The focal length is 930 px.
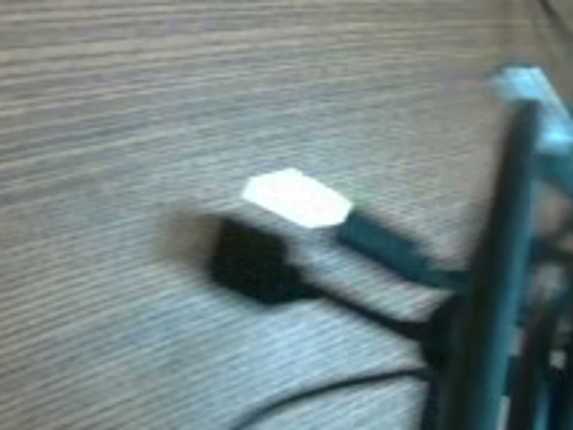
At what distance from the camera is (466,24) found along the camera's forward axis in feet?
1.34

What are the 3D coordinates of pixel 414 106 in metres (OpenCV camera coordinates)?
(0.053, -0.044, 0.380)

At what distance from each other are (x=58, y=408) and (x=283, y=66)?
14.3 cm

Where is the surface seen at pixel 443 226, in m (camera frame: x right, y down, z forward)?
(0.065, 0.005, 0.380)

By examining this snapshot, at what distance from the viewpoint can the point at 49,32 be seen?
0.28m

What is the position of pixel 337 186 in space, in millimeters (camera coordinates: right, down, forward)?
(20, -10, 346)

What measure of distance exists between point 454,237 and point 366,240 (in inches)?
2.04

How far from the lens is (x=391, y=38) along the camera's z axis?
1.239 feet

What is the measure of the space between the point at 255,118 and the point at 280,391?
9.3 centimetres

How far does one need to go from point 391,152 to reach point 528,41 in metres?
0.12

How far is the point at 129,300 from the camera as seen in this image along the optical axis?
11.23 inches

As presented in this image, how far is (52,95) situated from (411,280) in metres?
0.15

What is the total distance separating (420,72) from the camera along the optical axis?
38.5 cm

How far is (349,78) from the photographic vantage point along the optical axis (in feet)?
1.18

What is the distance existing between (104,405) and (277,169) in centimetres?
10.3

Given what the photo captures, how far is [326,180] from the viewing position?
1.126 ft

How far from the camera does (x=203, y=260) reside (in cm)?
30.4

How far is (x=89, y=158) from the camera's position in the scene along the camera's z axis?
286mm
